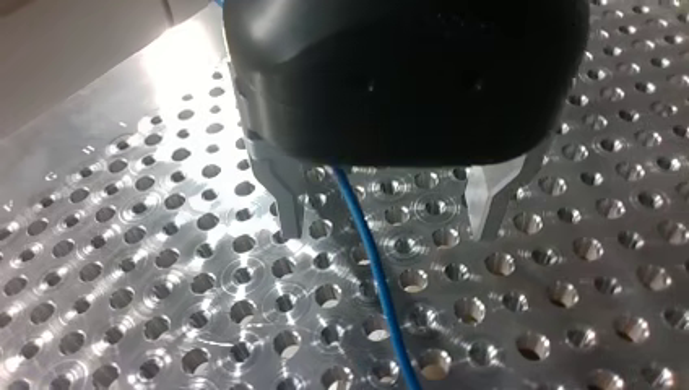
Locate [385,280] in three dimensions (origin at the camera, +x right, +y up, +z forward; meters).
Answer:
(0.012, -0.023, 0.163)

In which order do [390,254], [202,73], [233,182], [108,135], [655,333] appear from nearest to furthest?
[655,333], [390,254], [233,182], [108,135], [202,73]

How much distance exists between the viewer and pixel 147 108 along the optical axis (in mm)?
246

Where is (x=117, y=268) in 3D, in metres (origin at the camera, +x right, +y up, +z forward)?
(-0.085, -0.021, 0.182)

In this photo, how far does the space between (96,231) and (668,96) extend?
0.237 metres

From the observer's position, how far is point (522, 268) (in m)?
0.160

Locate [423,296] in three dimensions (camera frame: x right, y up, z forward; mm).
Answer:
(23, -28, 158)

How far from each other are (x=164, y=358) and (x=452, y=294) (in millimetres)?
93

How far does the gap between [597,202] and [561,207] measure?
12mm

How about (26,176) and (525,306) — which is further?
(26,176)

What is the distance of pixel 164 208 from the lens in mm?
199

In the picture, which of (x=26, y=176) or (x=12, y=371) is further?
(x=26, y=176)

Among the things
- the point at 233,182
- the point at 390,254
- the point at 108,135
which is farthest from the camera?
the point at 108,135

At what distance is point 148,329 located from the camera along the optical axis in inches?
6.48

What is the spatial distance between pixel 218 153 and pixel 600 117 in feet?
0.525

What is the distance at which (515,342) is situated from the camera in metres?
0.145

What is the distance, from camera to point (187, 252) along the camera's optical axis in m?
0.183

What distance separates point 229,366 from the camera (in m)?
0.152

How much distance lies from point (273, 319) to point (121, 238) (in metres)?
0.076

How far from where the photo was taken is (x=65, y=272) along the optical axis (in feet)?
0.606

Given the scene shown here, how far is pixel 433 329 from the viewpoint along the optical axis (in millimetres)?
150

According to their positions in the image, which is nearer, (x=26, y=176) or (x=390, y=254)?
(x=390, y=254)

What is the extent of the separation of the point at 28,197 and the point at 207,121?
0.272ft
